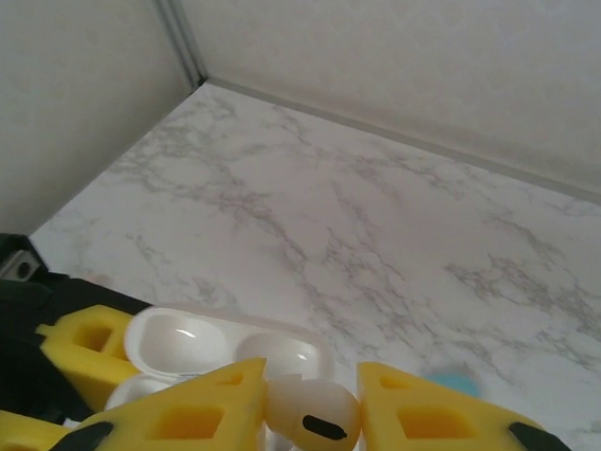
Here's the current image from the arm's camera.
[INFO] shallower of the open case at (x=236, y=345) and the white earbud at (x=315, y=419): the white earbud
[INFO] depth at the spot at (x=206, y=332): 12.3 centimeters
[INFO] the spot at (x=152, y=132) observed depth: 73.4 centimeters
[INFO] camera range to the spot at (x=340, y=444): 9.2 centimeters
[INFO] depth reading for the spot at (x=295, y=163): 63.1 centimeters
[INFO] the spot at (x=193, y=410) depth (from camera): 7.1 centimeters
